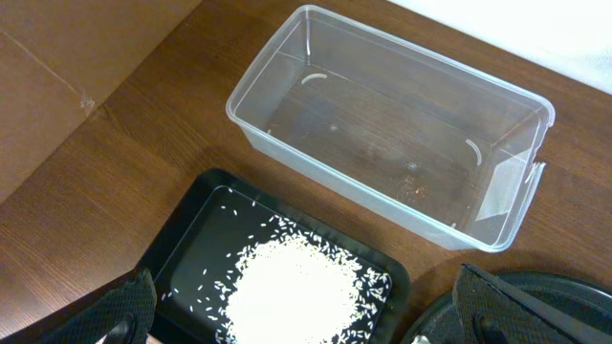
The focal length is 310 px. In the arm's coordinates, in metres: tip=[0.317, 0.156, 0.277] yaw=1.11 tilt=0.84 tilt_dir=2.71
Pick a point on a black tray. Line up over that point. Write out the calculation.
Black tray: pixel (205, 233)
Going straight down, the gripper lands at: (312, 294)
Error right in the picture: about -0.135 m
Error up in the picture: about 0.069 m
Picture right, in the arm's axes = (cos(yaw), sin(yaw)) = (cos(1.11), sin(1.11)) = (0.445, 0.896)
Picture up, in the arm's axes = (-sin(yaw), cos(yaw)) = (-0.896, 0.445)
Move = error right * picture right + error up * picture up = -0.135 * (0.445, 0.896) + 0.069 * (-0.896, 0.445) = (-0.122, -0.090) m
New position = tip + move = (0.317, 0.156) + (-0.122, -0.090) = (0.195, 0.066) m
Length of the move = sqrt((-0.122)^2 + (-0.090)^2) = 0.152 m
Lined up before moving (within 0.02 m)? 0.152 >= 0.02, so no
